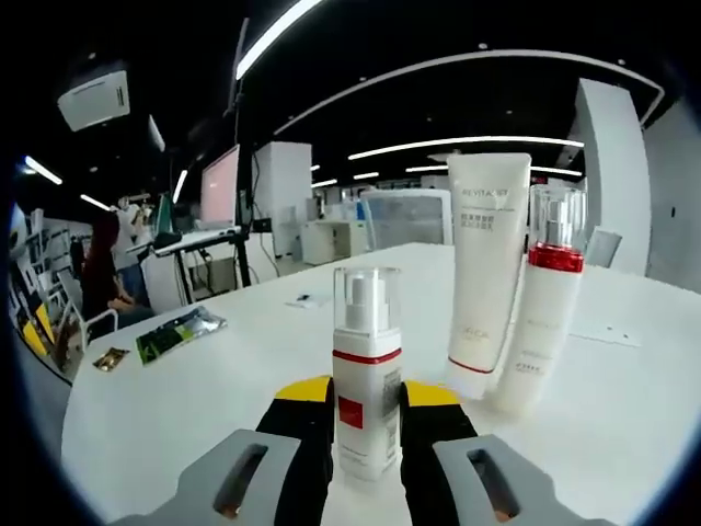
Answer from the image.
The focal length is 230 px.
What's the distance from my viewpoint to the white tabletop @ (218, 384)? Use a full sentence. The white tabletop @ (218, 384) has a depth from the camera of 17.8 cm.
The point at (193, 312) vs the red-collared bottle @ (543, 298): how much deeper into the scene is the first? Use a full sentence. Along the optical axis, the point at (193, 312) lies beyond the red-collared bottle @ (543, 298) by 22.6 cm.
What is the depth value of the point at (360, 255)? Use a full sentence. The camera sees the point at (360, 255) at a depth of 75.2 cm.
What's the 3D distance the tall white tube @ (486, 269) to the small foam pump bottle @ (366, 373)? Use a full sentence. The segment joining the tall white tube @ (486, 269) and the small foam pump bottle @ (366, 373) has a length of 9.7 cm.
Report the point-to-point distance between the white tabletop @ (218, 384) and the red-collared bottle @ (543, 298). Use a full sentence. From the white tabletop @ (218, 384) to the red-collared bottle @ (543, 298) it is 27.7 cm.
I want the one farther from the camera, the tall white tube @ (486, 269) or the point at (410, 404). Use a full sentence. Out of the tall white tube @ (486, 269) and the point at (410, 404), the one further from the camera is the tall white tube @ (486, 269).
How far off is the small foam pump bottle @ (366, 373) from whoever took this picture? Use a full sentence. The distance between the lens and the small foam pump bottle @ (366, 373) is 9.3 cm.
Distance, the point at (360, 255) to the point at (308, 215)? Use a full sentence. The distance of the point at (360, 255) from the point at (308, 215) is about 350.3 cm.
